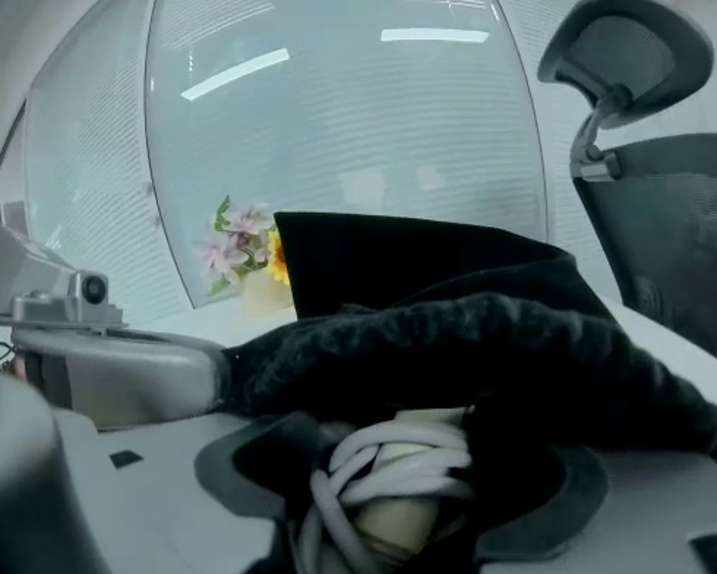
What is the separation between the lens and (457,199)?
515mm

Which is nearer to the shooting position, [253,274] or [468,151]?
[253,274]

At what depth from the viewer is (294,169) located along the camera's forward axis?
1.660ft

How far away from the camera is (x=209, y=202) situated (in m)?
0.524

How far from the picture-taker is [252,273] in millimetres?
357

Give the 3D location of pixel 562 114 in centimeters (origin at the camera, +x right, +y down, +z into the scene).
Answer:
(57.1, -51.9, 37.7)

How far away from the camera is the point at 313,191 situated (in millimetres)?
523

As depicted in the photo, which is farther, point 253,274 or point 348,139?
point 348,139

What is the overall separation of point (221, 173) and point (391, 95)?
0.465 meters

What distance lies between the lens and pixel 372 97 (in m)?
0.442

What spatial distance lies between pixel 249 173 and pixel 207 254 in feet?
1.075

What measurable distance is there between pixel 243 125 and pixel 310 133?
0.589 feet

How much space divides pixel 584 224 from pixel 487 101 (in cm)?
49.1

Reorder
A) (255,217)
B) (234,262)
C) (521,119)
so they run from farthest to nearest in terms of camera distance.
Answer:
(521,119), (255,217), (234,262)

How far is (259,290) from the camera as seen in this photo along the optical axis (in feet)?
1.207

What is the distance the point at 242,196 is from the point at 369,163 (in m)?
0.330

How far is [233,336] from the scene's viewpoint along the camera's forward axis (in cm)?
34.1

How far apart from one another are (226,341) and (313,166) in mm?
428

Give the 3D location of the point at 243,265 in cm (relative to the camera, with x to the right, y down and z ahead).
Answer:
(-18.2, -3.3, 33.7)

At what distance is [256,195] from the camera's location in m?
0.523

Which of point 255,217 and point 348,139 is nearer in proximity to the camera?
point 255,217

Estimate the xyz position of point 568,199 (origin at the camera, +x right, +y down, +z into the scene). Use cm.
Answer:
(61.6, -27.1, 45.6)

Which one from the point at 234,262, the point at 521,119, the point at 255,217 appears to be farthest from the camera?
the point at 521,119
